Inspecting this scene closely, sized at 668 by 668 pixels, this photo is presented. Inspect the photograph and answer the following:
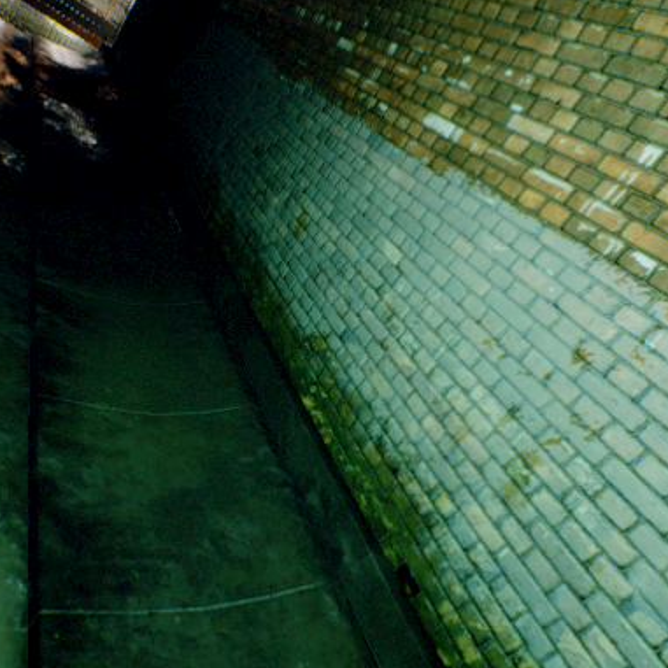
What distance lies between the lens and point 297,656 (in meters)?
2.44

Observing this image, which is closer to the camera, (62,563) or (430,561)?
(62,563)

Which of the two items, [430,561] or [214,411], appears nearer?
[430,561]

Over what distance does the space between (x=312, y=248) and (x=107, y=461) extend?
6.77 feet

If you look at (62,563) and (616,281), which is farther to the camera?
(616,281)

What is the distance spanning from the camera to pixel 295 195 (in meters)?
4.45

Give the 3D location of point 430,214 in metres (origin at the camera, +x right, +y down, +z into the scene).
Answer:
(0.53, -0.69, 3.34)

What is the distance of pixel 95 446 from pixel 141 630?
102 cm

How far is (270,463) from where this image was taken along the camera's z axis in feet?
10.7

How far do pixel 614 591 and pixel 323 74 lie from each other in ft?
13.5

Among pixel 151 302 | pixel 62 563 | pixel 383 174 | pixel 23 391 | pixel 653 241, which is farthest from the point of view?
pixel 151 302

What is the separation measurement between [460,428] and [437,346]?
459mm

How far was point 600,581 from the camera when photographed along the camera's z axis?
7.18 ft

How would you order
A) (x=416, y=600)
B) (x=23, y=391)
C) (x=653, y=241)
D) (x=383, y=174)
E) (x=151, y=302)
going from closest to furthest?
1. (x=653, y=241)
2. (x=416, y=600)
3. (x=23, y=391)
4. (x=383, y=174)
5. (x=151, y=302)

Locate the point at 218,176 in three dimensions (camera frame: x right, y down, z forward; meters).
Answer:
(-1.21, -1.61, 5.60)

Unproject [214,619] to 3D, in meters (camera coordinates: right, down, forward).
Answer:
(-0.54, 1.27, 2.44)

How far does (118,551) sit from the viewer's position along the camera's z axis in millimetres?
2450

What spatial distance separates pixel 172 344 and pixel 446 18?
2.82 m

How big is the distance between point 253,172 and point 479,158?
2478 millimetres

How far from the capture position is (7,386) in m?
2.96

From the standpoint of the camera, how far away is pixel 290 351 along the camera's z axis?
12.7ft

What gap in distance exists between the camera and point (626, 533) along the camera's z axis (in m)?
2.18

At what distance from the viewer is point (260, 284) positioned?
4.40 metres
